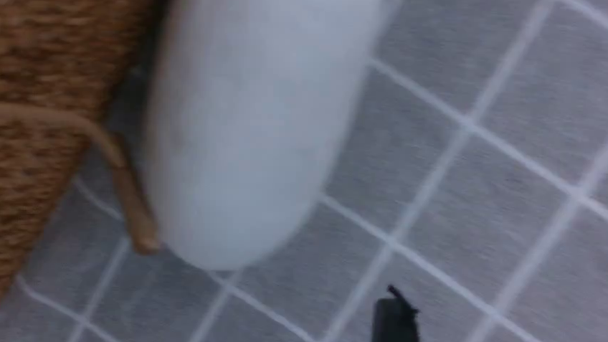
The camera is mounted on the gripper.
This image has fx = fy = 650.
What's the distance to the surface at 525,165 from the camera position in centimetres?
20.3cm
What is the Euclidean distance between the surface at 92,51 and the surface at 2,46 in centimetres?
3.2cm
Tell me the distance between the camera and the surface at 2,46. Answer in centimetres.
14.7cm
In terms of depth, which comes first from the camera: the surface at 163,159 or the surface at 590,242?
The surface at 163,159
